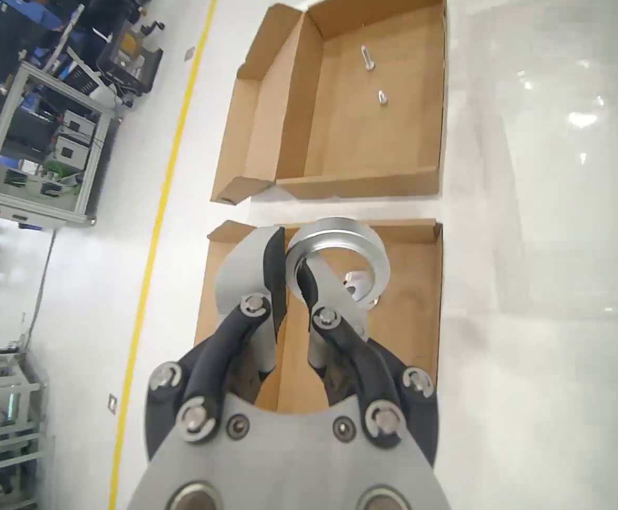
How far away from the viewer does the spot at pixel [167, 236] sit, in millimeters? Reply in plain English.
Looking through the camera, the spot at pixel [167, 236] is about 1748 mm away.

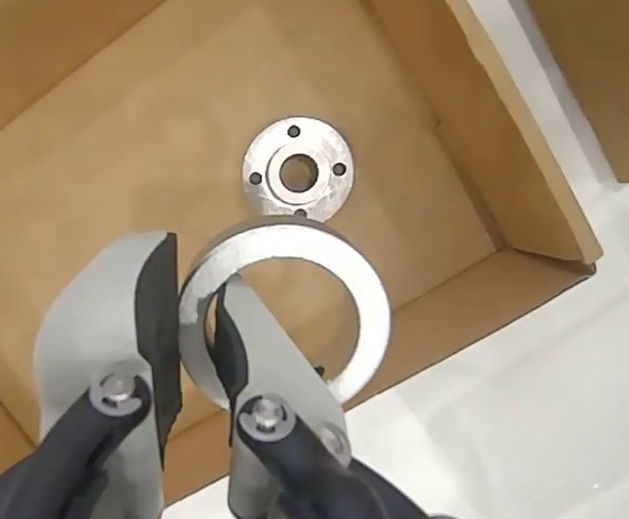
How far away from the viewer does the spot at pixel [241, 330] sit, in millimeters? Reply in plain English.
Looking through the camera, the spot at pixel [241, 330] is about 109 mm away.

